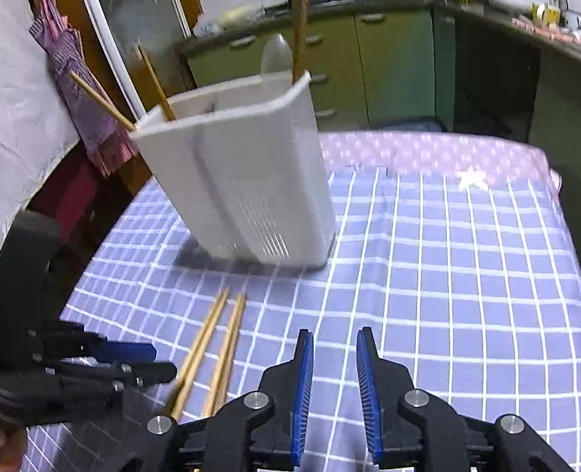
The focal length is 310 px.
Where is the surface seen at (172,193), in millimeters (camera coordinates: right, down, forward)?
(-104, -38, 261)

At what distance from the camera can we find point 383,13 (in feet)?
3.955

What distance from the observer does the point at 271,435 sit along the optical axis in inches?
2.61

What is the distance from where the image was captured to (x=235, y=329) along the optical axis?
25.7 centimetres

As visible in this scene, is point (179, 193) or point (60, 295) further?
point (60, 295)

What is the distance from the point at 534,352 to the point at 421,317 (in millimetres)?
97

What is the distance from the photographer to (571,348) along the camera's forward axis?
0.512ft

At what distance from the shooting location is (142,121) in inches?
9.26

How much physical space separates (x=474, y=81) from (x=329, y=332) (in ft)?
4.123

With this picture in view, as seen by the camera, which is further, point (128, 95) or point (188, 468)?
point (128, 95)

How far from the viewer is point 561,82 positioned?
49.3 cm

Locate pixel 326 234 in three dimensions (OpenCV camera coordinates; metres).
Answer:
(0.030, -0.001, 0.266)

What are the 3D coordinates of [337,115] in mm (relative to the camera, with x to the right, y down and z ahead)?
(251, -687, 1674)

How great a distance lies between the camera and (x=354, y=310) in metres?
0.241

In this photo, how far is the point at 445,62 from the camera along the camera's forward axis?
123.2 cm

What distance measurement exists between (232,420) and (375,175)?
32.2cm

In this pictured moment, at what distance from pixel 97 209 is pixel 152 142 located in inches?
54.66

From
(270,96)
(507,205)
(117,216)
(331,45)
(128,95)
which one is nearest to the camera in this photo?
(270,96)

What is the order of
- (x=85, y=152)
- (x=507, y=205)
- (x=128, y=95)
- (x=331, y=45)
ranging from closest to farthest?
(x=507, y=205) < (x=128, y=95) < (x=85, y=152) < (x=331, y=45)

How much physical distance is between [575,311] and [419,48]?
1.607 m

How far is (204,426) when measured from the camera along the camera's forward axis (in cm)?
7.2

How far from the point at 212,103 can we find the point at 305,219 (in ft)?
0.412

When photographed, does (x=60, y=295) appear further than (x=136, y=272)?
Yes
